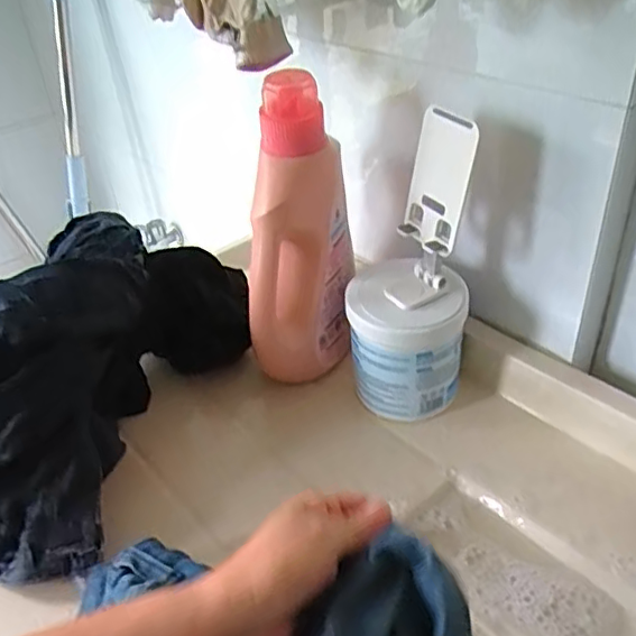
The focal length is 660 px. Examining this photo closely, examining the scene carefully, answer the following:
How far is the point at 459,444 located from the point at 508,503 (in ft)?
0.255

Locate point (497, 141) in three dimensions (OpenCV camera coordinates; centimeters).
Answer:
(15.5, -15.2, 56.6)

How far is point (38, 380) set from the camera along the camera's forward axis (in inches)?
20.65

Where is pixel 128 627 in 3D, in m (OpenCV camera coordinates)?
(-0.095, 0.156, 0.329)

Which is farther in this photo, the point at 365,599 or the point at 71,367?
the point at 71,367

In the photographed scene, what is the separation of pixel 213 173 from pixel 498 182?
3.277 ft

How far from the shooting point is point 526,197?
58.0 cm

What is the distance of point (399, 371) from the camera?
2.007 feet

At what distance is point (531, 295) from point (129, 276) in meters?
0.377

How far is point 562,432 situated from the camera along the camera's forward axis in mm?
611

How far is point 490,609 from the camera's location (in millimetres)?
509

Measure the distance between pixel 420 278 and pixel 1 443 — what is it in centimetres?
38.2

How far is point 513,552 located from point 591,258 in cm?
25.8

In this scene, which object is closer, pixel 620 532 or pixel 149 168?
pixel 620 532

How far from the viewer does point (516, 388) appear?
0.642 meters

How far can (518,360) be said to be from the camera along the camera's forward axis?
0.643m

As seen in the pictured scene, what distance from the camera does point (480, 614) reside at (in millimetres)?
506

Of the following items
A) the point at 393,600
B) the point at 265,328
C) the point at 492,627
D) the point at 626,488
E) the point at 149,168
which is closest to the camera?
the point at 393,600

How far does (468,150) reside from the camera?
52.3 centimetres

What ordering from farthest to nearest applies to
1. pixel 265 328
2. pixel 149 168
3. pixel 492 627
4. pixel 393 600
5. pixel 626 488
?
1. pixel 149 168
2. pixel 265 328
3. pixel 626 488
4. pixel 492 627
5. pixel 393 600

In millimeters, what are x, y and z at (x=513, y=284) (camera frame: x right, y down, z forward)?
(187, -32, 630)

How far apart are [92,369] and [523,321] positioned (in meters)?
0.402

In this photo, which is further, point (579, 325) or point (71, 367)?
point (579, 325)
